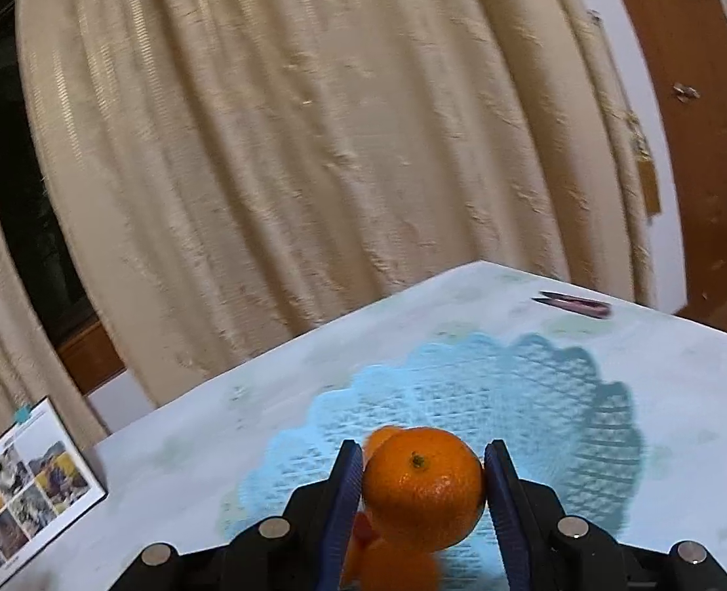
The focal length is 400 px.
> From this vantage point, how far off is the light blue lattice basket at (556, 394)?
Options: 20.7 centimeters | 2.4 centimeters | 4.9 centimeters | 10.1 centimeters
20.7 centimeters
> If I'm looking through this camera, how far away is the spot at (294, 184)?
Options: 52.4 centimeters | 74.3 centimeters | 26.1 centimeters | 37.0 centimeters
74.3 centimeters
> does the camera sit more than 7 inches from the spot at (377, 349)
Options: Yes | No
Yes
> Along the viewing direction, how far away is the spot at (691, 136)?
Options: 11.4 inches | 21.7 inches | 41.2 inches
41.2 inches
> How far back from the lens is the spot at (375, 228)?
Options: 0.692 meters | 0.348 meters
0.692 meters
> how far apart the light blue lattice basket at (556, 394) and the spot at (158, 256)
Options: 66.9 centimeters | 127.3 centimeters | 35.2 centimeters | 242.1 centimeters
66.9 centimeters
